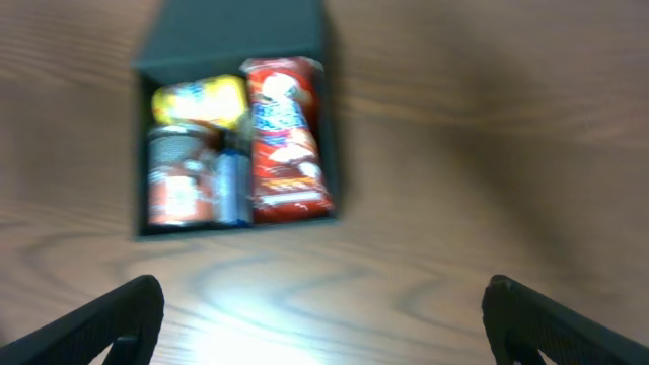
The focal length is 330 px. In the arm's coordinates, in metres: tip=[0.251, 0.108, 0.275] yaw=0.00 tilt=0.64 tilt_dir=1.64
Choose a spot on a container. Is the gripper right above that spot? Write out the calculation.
Container: at (238, 42)
Where the gripper would land: (335, 265)
Gap right in the image ≈ -0.101 m
Gap up in the image ≈ 0.233 m
Image right, in the arm's axes = (cos(yaw), sin(yaw)) = (cos(0.00), sin(0.00)) = (1.000, 0.000)
Image up, in the arm's axes = (-sin(yaw), cos(yaw)) = (0.000, 1.000)
Move = gap right · image right + gap up · image up = -0.101 · (1.000, 0.000) + 0.233 · (0.000, 1.000) = (-0.101, 0.233) m
Goal = tip + move = (0.251, 0.108) + (-0.101, 0.233) = (0.150, 0.341) m
Length of the move = √((-0.101)² + 0.233²) = 0.254 m
Lined up (within 0.02 m)? 0.254 ≥ 0.02, so no
